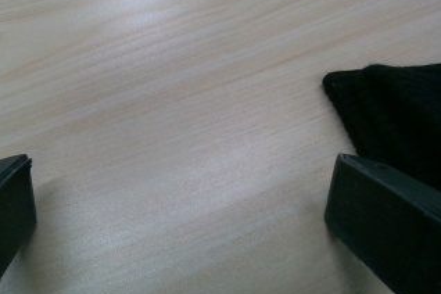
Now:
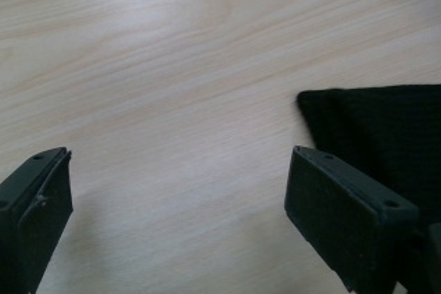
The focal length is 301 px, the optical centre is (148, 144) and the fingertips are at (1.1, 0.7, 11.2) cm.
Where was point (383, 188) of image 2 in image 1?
out of view
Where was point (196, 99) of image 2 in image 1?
[215, 83]
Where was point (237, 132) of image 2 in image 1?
[264, 120]
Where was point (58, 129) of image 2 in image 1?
[57, 121]
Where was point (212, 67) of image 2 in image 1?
[232, 47]
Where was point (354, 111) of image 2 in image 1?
[402, 89]
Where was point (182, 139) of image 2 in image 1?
[202, 128]
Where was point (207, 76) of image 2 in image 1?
[226, 58]
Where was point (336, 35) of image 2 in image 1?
[368, 10]
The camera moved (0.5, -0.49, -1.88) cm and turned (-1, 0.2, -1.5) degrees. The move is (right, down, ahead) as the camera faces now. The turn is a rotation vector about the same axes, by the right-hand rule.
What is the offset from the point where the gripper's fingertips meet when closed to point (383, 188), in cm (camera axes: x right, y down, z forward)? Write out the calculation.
In image 1: out of view, so can't triangulate
Depth by eye ≈ 6.9 cm
Right of the camera = (x − centre x) × depth / focal length = (383 − 148) × 6.9 / 301 = 5.4 cm
Down from the camera = (y − centre y) × depth / focal length = (188 − 144) × 6.9 / 301 = 1.0 cm
From the fingertips = (right, down, depth) − fingertips = (5.4, 1.0, 6.9) − (1.1, 0.7, 11.2) = (4.3, 0.3, -4.3) cm
If I closed now, would that point be between the fingertips? maybe
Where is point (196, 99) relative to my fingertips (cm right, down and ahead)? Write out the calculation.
In image 1: (215, 83)
Lens distortion: small
With the camera's turn undone = (215, 83) rotated by (1, -0.2, 1.5) degrees = (216, 79)
Parallax in x = 216 − 196 = 20 px
Pixels from centre = 216 − 148 = 68 px
Depth = (focal length × move right − pixels from centre × move ahead) / parallax = (301 × 0.5 − 68 × (-1.88)) / 20 = (150.5 − (-127.84)) / 20 = 278.34 / 20 = 13.9 cm
Right of the camera = (x − centre x) × depth / focal length = (196 − 148) × 13.9 / 301 = 2.2 cm
Down from the camera = (y − centre y) × depth / focal length = (99 − 144) × 13.9 / 301 = -2.1 cm
From the fingertips = (right, down, depth) − fingertips = (2.2, -2.1, 13.9) − (1.1, 0.7, 11.2) = (1.1, -2.8, 2.7) cm
If I closed now, would that point be between the fingertips? no
